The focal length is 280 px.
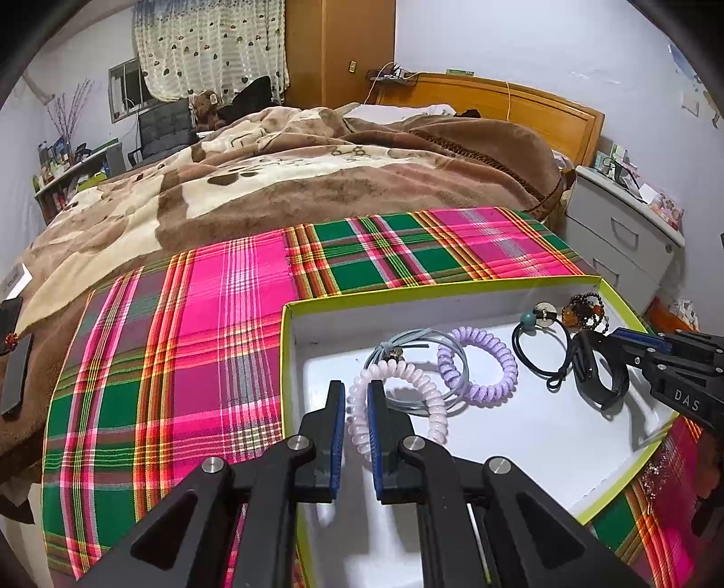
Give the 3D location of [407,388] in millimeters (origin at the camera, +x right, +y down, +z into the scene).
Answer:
(27, 40, 149)

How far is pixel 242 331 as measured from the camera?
17.9 cm

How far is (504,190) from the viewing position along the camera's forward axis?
0.578 m

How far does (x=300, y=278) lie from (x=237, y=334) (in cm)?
7.0

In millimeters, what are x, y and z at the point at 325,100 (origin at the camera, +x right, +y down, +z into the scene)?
(-218, -1414, 1405)

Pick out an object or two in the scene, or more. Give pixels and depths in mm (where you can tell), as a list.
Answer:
- dark phone (16, 376)
- brown blanket (317, 172): 568 mm
- pale pink spiral hair tie (430, 398)
- purple spiral tie (493, 362)
- teal bead (528, 321): 178 mm
- black wristband (593, 376): 131 mm

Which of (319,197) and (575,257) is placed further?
(319,197)

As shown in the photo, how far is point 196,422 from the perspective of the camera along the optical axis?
13.0 centimetres

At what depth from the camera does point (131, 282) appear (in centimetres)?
21.6

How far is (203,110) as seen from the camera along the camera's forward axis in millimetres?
1452

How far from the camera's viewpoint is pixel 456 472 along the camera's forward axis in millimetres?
63

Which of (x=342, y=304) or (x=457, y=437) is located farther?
(x=342, y=304)

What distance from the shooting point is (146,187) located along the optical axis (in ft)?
1.890

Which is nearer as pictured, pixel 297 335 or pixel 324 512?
pixel 324 512

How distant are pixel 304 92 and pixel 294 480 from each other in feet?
7.462

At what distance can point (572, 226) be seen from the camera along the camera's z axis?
630 millimetres

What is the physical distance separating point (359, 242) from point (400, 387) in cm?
15.7

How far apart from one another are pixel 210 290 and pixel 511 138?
2.841 ft
